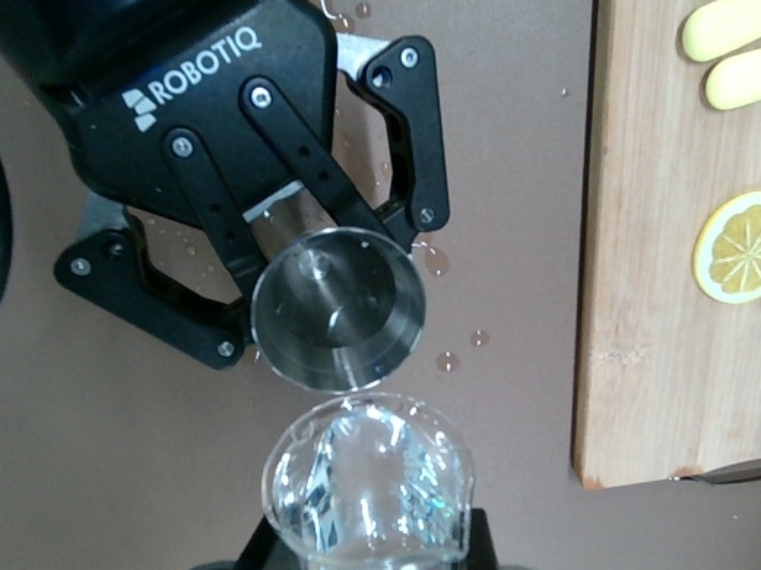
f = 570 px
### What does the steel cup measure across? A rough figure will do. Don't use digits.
Two inches

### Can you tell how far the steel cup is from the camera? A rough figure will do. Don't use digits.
Six inches

